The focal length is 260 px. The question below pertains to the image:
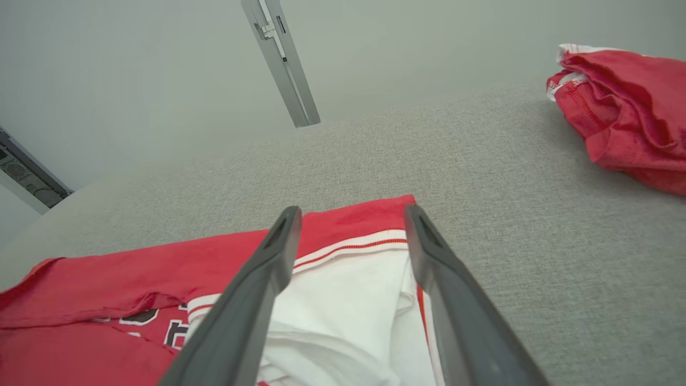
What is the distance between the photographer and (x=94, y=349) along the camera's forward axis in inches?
7.75

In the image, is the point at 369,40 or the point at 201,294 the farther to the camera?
the point at 369,40

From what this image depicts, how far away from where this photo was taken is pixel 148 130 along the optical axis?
0.804 metres

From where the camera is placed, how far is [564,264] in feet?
0.516

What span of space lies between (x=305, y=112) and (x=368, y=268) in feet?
2.092

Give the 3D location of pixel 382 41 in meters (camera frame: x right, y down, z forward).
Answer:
(0.092, -0.342, 0.600)

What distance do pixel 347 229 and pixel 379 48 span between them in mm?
553

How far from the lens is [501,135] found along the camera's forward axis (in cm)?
26.4

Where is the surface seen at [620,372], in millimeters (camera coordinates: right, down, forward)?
(132, 87, 116)

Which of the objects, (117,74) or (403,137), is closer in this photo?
(403,137)

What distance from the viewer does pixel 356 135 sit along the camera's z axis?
0.347 metres

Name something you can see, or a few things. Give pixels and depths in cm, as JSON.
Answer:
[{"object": "garment", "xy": [107, 300], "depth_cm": 22.8}]

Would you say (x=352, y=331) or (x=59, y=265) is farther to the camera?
(x=59, y=265)

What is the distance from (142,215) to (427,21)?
639 millimetres

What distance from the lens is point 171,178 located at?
1.324 ft

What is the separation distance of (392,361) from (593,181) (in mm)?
199

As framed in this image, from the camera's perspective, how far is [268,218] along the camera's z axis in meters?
0.258

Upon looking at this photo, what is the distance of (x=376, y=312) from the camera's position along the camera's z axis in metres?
0.147
